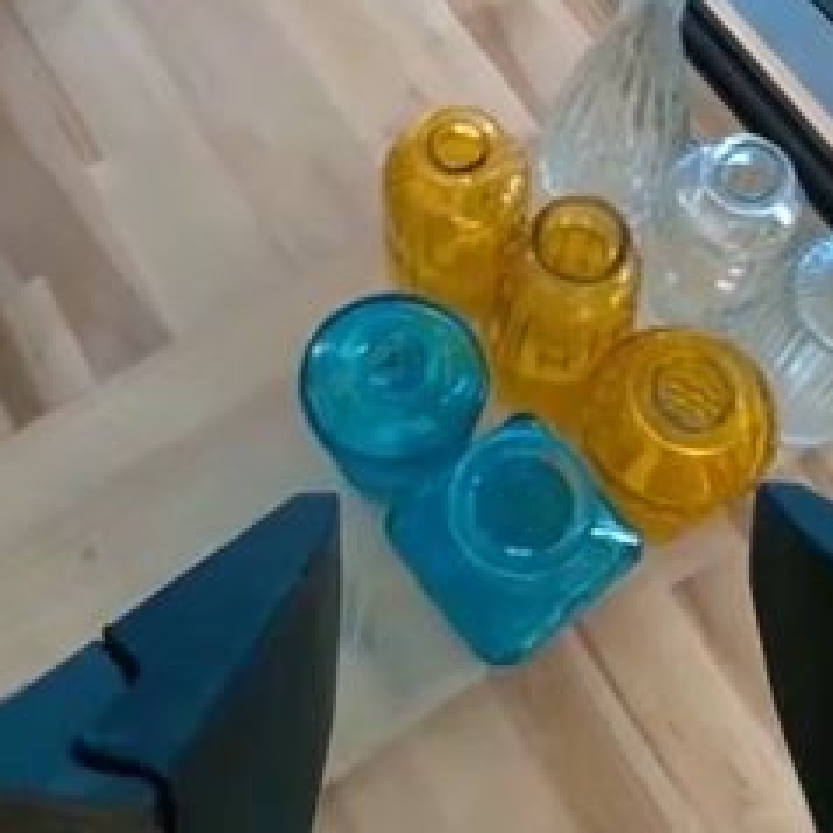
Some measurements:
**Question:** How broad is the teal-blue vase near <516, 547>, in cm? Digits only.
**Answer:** 7

